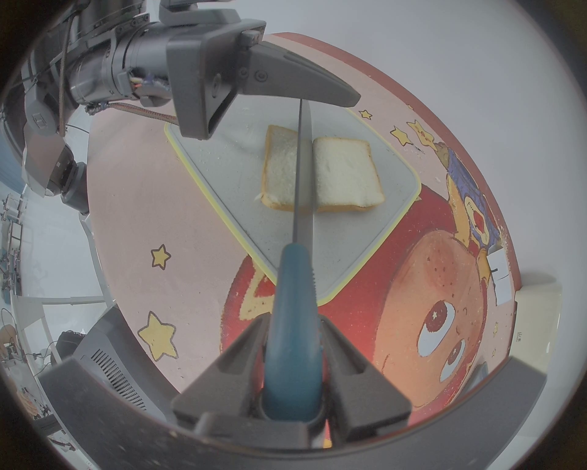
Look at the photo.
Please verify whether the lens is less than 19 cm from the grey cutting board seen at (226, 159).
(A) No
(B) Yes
B

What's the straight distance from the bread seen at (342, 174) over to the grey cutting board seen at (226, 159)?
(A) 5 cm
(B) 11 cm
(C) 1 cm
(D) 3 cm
B

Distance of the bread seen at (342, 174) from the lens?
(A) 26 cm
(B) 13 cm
B

